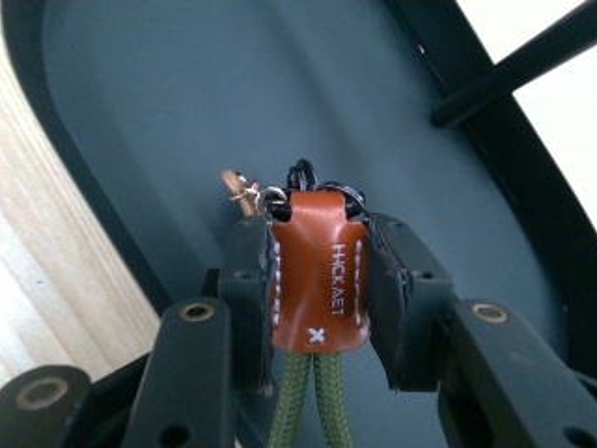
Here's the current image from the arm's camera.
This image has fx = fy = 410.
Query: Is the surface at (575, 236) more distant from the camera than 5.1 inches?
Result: yes
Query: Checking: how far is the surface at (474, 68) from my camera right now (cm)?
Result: roughly 16.9 centimetres
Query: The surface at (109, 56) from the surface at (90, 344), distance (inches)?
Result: roughly 4.6 inches
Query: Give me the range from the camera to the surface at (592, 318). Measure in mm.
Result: roughly 176 millimetres
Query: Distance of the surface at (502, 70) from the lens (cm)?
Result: roughly 14.3 centimetres
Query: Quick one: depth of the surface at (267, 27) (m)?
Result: roughly 0.176 metres
